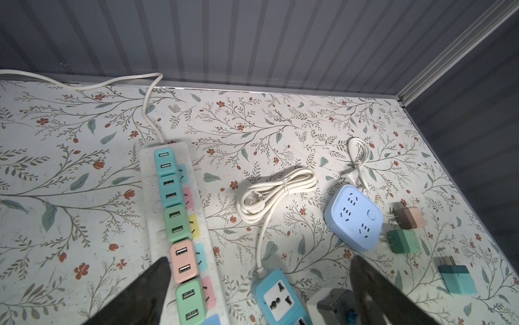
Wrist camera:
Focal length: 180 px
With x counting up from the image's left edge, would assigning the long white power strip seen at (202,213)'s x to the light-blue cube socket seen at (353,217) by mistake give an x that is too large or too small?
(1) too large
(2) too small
2
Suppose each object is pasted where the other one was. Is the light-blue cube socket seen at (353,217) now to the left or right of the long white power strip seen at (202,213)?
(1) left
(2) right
1
